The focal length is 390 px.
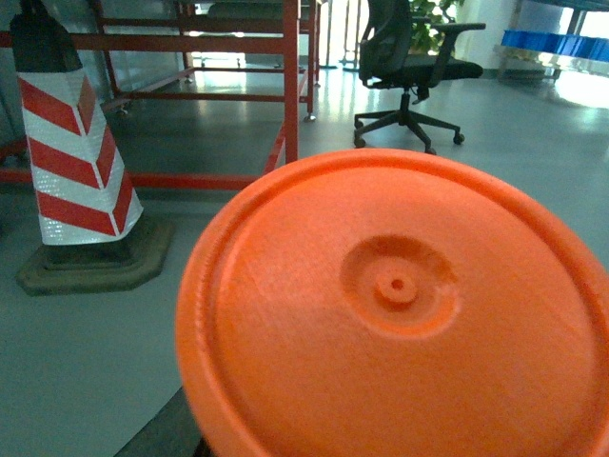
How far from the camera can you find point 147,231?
3.872 feet

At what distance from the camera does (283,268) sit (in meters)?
0.081

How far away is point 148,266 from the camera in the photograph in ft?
3.463

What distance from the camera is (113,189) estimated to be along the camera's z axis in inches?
39.87

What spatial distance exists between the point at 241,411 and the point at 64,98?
40.98 inches

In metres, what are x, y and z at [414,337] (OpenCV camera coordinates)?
(0.020, 0.019, 0.074)

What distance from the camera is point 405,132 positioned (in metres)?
2.303

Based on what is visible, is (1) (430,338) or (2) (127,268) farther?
(2) (127,268)

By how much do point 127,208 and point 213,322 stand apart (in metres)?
1.122

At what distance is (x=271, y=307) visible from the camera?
0.078 metres

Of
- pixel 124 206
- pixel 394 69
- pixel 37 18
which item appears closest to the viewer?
pixel 37 18

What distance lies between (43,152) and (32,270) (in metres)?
0.329

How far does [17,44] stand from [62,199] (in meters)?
0.347

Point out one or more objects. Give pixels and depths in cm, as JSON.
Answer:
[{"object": "orange disc", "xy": [400, 305], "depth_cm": 7.5}, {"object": "striped cone", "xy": [71, 153], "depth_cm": 92.0}]

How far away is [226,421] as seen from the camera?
0.216 feet

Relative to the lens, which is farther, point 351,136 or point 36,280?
point 351,136

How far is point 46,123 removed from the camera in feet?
2.916

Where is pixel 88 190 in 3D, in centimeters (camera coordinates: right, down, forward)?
(-55.6, -12.0, 95.8)
